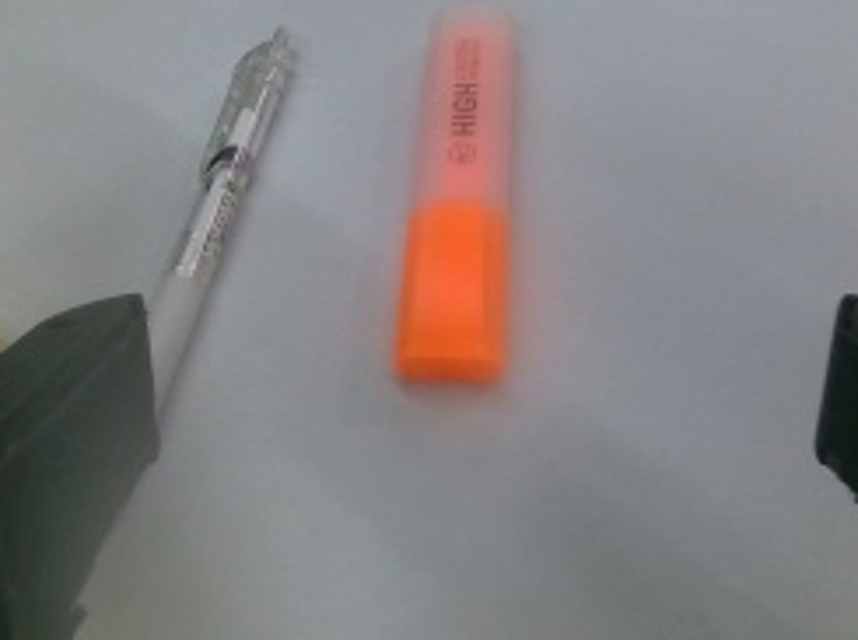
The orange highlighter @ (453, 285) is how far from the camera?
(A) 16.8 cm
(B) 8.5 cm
A
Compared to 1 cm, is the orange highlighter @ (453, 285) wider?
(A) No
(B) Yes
B
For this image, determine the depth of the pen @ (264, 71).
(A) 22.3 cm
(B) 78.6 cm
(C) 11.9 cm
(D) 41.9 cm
A
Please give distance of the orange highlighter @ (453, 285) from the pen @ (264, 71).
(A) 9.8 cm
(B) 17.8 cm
A
